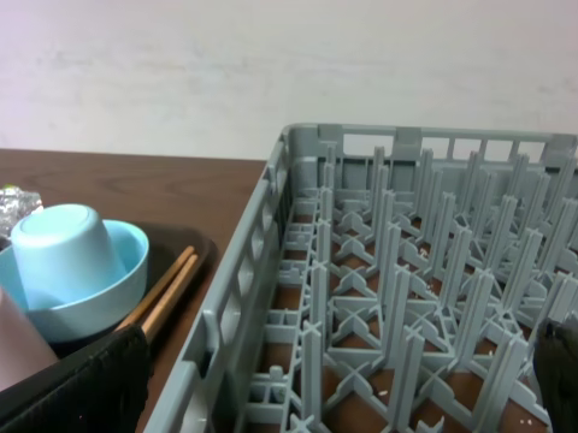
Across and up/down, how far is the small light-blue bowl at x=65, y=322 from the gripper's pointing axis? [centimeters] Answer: left by 19.6 / down by 11.7
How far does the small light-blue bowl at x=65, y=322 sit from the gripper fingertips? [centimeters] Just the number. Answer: 27.3
